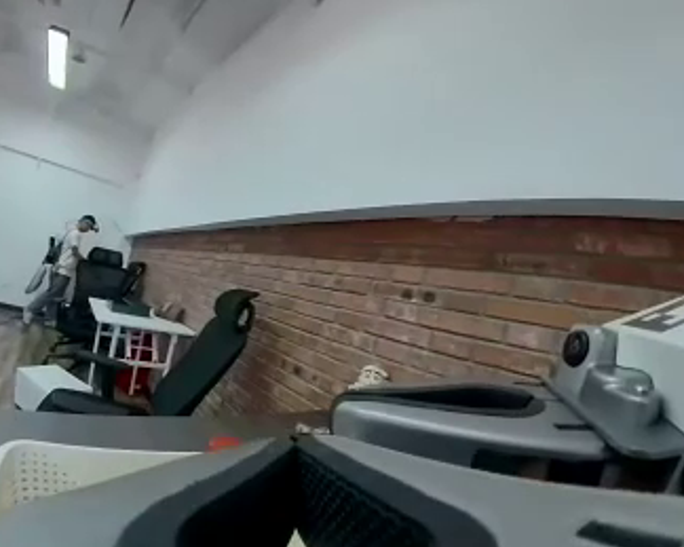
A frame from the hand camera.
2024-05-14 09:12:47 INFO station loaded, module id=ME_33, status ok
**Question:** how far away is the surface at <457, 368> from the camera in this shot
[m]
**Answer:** 0.817

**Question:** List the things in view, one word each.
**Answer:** Person, chairs, table, light, wall, basket

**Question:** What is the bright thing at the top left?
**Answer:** It is a ceiling light that is switched on.

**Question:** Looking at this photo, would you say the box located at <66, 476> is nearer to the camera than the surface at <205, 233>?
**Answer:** Yes.

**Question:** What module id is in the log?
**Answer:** The module id is ME_33.

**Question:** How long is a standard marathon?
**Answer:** About 42.2 kilometres

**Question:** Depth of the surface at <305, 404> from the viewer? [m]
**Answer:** 1.122

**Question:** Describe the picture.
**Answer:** A tilted view of a room with a brick and white wall, black office chairs, a white table, a person standing at the far left, and grey equipment up close.

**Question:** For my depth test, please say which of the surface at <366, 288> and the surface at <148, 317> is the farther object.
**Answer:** surface at <148, 317>

